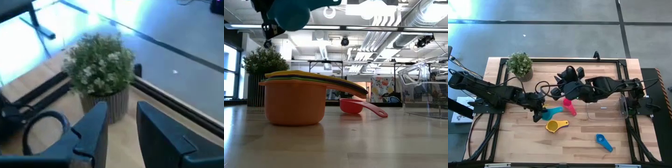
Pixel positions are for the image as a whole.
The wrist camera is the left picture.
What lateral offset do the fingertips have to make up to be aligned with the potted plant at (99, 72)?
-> Left 0.019 m.
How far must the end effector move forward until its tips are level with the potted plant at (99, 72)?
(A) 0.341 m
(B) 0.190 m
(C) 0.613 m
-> A
